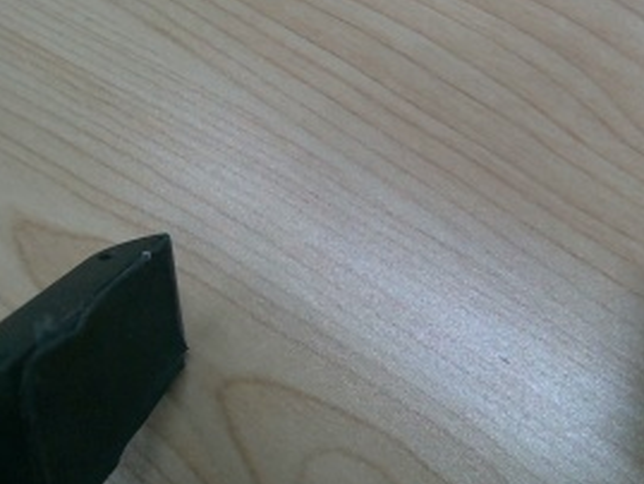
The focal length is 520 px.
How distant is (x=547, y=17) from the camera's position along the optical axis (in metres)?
0.125

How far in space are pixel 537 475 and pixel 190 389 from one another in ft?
0.204

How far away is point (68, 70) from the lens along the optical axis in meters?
0.134

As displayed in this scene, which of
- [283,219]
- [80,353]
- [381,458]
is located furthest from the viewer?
[283,219]

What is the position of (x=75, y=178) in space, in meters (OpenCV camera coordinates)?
(-0.053, -0.014, 0.120)

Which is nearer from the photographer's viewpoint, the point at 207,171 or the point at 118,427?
the point at 118,427

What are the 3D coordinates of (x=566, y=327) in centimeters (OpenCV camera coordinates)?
(4.6, 1.6, 9.4)

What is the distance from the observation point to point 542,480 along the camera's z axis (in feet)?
0.276

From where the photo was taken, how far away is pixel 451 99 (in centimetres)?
11.8

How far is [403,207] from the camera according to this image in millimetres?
108

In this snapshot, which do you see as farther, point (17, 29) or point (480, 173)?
point (17, 29)

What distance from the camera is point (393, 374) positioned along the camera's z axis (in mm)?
95

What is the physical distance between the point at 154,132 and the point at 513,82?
0.276 ft

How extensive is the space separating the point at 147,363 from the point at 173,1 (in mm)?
103

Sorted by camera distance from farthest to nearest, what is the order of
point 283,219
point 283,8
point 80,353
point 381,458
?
point 283,8, point 283,219, point 381,458, point 80,353

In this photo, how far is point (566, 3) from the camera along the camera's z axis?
0.414 ft

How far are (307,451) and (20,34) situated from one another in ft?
0.412

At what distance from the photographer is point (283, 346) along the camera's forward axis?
0.099 m

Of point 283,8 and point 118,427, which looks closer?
point 118,427

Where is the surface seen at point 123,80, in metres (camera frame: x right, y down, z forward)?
(-0.047, -0.039, 0.131)

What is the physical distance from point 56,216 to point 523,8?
0.397 ft

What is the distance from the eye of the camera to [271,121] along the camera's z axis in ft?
0.397
